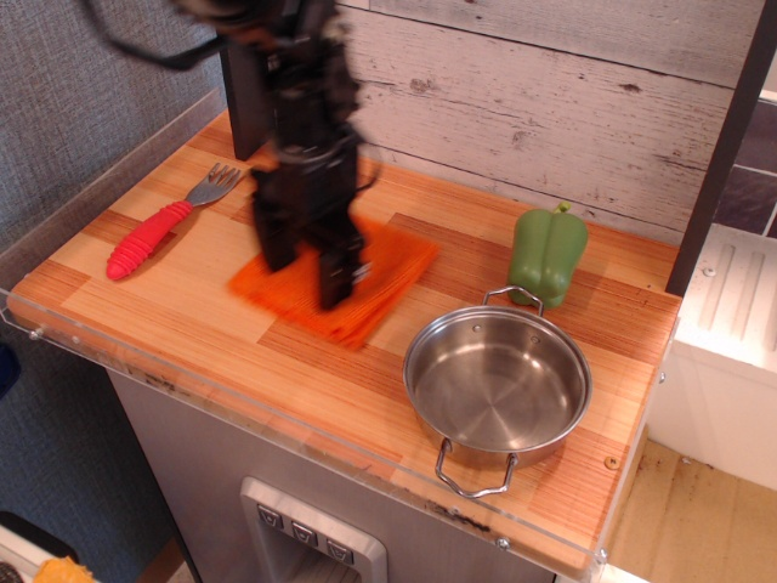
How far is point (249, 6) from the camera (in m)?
0.29
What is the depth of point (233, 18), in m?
0.30
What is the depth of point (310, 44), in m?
0.35
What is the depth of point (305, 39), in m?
0.34
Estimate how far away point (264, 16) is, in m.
0.30
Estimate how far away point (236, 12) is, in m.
0.30
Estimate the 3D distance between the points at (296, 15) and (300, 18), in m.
0.003
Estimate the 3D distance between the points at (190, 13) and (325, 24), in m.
0.07
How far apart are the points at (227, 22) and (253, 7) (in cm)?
1.3
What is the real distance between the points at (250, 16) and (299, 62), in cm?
7.4
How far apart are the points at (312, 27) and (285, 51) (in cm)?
1.7
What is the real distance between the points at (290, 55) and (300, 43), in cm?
1.3
